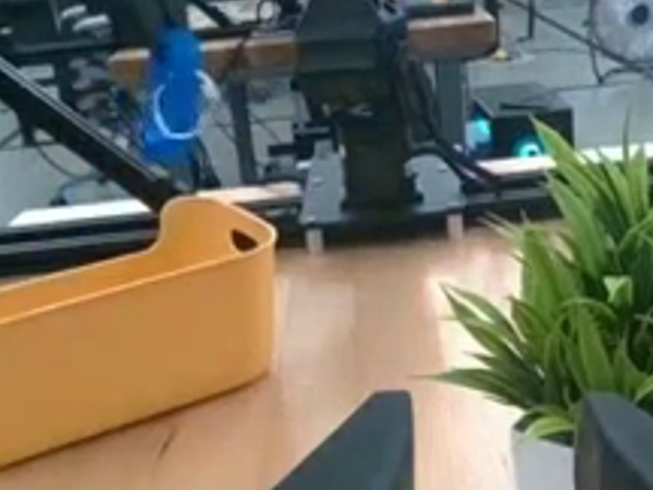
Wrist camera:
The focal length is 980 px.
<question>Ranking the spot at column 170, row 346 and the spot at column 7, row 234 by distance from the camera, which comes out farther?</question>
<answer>spot at column 7, row 234</answer>
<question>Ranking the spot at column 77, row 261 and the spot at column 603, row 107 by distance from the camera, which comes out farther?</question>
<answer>spot at column 603, row 107</answer>
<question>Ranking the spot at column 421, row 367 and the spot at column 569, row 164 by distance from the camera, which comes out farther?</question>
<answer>spot at column 421, row 367</answer>
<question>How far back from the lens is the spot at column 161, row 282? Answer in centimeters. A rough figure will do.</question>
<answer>49</answer>
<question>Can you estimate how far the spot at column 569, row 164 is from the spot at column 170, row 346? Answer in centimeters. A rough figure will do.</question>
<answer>26</answer>
